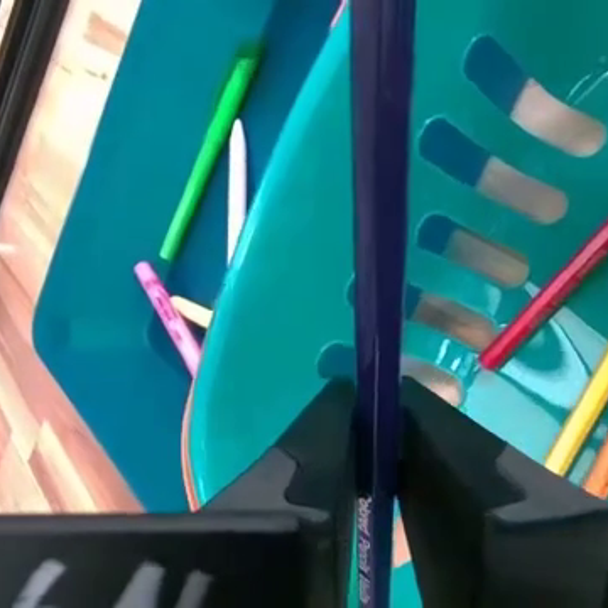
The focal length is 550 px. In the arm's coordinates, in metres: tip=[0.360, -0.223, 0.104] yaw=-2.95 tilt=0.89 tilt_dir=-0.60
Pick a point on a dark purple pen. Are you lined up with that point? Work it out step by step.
Dark purple pen: at (380, 353)
Going straight down, the gripper lands at: (561, 413)
Offset right in the image ≈ 0.016 m, after correcting for the viewing angle (in raw pixels, the point is left of the landing spot)
Offset up in the image ≈ 0.005 m
Image right, in the arm's axes = (cos(yaw), sin(yaw)) = (cos(-2.95), sin(-2.95)) = (-0.982, -0.190)
Image up, in the arm's axes = (-sin(yaw), cos(yaw)) = (0.190, -0.982)
Move = offset right × image right + offset up × image up = 0.016 × (-0.982, -0.190) + 0.005 × (0.190, -0.982) = (-0.015, -0.008) m
Target = tip + move = (0.360, -0.223) + (-0.015, -0.008) = (0.345, -0.231) m
Distance to move = √((-0.015)² + (-0.008)²) = 0.017 m
Lined up (within 0.02 m)? 0.017 < 0.02, so yes
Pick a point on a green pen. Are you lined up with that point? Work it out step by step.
Green pen: at (227, 108)
Going straight down, the gripper lands at: (561, 413)
Offset right in the image ≈ -0.161 m
Offset up in the image ≈ 0.173 m
Image right, in the arm's axes = (cos(yaw), sin(yaw)) = (cos(-2.95), sin(-2.95)) = (-0.982, -0.190)
Image up, in the arm's axes = (-sin(yaw), cos(yaw)) = (0.190, -0.982)
Move = offset right × image right + offset up × image up = -0.161 × (-0.982, -0.190) + 0.173 × (0.190, -0.982) = (0.191, -0.139) m
Target = tip + move = (0.360, -0.223) + (0.191, -0.139) = (0.551, -0.362) m
Distance to move = √(0.191² + (-0.139)²) = 0.236 m
Lined up (within 0.02 m)? 0.236 ≥ 0.02, so no
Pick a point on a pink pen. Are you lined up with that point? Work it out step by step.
Pink pen: at (174, 323)
Going straight down, the gripper lands at: (561, 413)
Offset right in the image ≈ -0.199 m
Offset up in the image ≈ 0.053 m
Image right, in the arm's axes = (cos(yaw), sin(yaw)) = (cos(-2.95), sin(-2.95)) = (-0.982, -0.190)
Image up, in the arm's axes = (-sin(yaw), cos(yaw)) = (0.190, -0.982)
Move = offset right × image right + offset up × image up = -0.199 × (-0.982, -0.190) + 0.053 × (0.190, -0.982) = (0.205, -0.014) m
Target = tip + move = (0.360, -0.223) + (0.205, -0.014) = (0.565, -0.237) m
Distance to move = √(0.205² + (-0.014)²) = 0.205 m
Lined up (within 0.02 m)? 0.205 ≥ 0.02, so no
